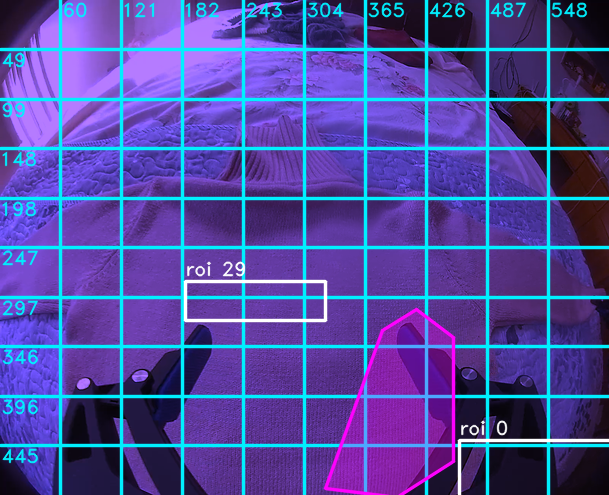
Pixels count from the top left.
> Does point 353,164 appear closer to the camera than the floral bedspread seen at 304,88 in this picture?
Yes
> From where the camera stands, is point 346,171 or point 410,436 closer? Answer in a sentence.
Pretty sure it's point 410,436.
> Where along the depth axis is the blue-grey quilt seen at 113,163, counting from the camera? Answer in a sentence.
The blue-grey quilt seen at 113,163 sits about 9.5 inches away.
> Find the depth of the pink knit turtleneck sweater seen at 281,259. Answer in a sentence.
The pink knit turtleneck sweater seen at 281,259 sits about 9.0 inches away.
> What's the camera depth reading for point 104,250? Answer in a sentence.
The depth is 7.5 inches.
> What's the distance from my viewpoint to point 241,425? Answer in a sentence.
I'd say 5.7 inches.
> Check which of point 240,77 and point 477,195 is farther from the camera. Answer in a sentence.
Point 240,77 is deeper.
